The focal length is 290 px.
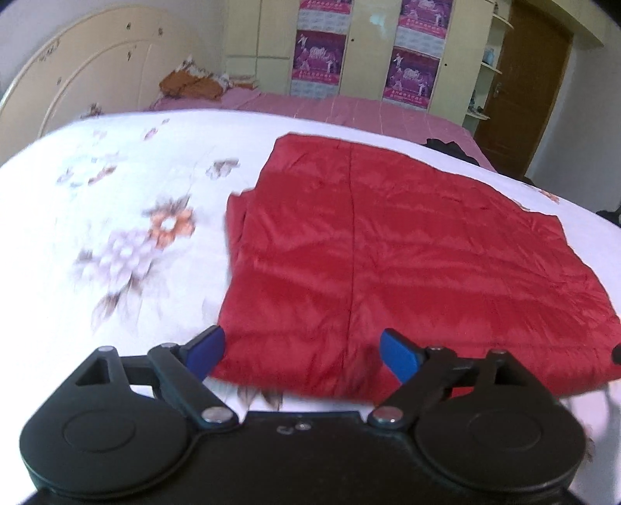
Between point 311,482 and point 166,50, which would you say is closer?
point 311,482

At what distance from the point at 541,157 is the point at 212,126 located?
11.372 ft

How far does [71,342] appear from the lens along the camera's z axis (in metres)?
0.176

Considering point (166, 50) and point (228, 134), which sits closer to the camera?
point (228, 134)

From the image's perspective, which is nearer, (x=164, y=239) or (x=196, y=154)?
(x=164, y=239)

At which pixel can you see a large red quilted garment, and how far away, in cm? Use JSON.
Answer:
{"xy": [388, 253], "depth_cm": 23.1}

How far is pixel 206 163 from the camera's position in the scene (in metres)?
0.379

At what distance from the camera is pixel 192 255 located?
0.851 feet

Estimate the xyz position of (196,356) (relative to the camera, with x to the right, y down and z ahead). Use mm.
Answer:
(-46, 38, 112)

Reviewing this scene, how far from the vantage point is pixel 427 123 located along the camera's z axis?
4.830ft

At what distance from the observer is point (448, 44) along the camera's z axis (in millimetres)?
1536

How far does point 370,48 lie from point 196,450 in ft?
7.847

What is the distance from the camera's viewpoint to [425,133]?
133.9 cm

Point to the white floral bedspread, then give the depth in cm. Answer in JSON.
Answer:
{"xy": [117, 202], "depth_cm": 30.3}

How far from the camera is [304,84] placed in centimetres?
196.7

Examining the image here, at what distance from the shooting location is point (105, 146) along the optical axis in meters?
0.401

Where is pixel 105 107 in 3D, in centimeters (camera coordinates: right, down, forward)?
(-87.5, -68.8, 88.7)

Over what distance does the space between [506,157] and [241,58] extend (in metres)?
2.774

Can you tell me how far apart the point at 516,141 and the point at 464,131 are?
1.487 metres

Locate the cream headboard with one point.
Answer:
(78,78)
